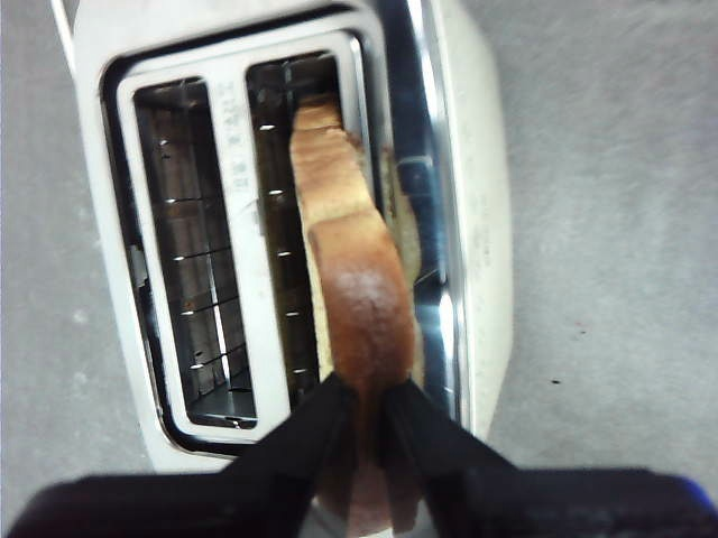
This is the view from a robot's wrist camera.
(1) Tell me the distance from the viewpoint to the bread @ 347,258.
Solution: 10.7 cm
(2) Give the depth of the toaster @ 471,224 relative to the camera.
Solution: 18.6 cm
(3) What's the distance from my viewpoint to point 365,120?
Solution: 16.9 cm
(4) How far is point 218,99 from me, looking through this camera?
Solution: 18.7 cm
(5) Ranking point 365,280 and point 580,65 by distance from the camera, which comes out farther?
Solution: Point 580,65
